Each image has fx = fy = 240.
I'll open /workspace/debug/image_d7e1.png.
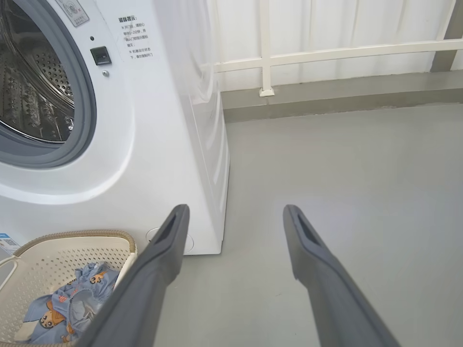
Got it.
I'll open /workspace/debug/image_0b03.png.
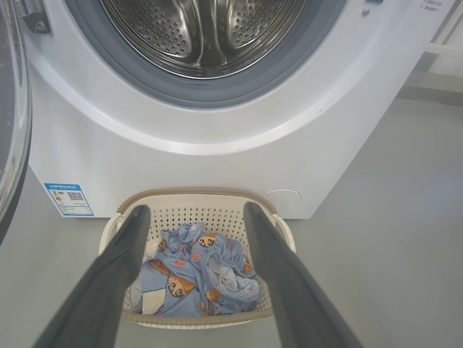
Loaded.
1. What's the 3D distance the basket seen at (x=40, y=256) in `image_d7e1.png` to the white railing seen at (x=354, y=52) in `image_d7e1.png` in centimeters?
About 127.8 centimeters apart.
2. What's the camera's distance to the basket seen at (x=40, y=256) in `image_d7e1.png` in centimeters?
The basket seen at (x=40, y=256) in `image_d7e1.png` sits about 52.0 centimeters away.
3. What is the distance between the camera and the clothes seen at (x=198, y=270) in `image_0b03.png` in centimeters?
That's 41.3 centimeters.
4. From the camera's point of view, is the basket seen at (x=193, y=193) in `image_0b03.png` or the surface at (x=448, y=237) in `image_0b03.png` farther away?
The surface at (x=448, y=237) in `image_0b03.png`.
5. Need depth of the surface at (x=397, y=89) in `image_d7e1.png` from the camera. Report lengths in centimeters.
Approximately 102.7 centimeters.
